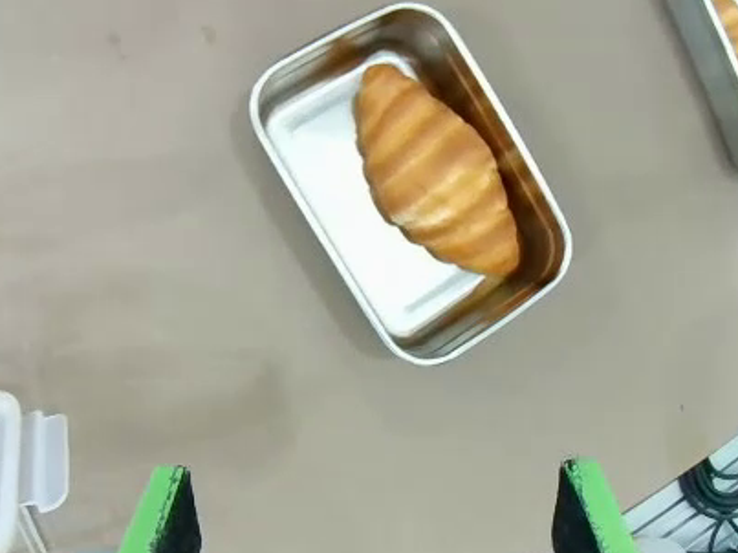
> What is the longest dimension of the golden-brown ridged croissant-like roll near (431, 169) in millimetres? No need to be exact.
127
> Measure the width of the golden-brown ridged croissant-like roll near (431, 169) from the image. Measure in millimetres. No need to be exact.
71
